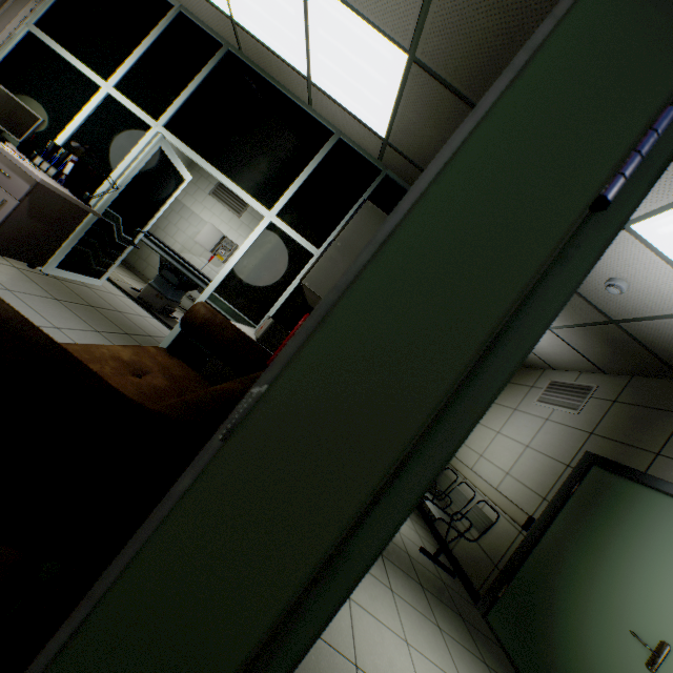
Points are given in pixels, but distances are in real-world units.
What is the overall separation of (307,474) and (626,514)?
4090 millimetres

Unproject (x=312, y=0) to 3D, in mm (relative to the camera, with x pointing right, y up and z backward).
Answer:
(-184, 2615, -2619)

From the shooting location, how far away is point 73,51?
378 cm

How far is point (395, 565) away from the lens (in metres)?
3.29

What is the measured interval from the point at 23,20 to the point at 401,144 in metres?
4.35

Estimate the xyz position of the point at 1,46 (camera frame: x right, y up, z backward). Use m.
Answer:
(-3.64, 3.15, -3.66)

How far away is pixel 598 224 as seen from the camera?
0.57 meters

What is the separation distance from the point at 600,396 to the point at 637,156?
4.93 meters

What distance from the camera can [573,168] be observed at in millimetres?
482

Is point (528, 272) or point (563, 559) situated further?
point (563, 559)

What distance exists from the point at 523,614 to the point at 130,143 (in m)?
6.42

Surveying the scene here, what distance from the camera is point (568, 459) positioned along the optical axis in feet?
13.5

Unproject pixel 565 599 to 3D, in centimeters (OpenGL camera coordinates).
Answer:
(209, -241, -308)

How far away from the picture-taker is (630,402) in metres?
3.91

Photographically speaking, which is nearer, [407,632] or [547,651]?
[407,632]

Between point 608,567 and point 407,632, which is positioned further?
point 608,567

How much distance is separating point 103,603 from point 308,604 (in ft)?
0.92

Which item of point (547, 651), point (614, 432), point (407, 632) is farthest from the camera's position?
point (614, 432)

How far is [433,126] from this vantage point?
2.88m

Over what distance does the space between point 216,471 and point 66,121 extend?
5052 millimetres

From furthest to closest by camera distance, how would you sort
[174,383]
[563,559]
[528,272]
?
[563,559]
[174,383]
[528,272]

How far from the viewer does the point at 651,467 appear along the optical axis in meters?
3.24

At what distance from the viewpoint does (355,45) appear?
2709 millimetres
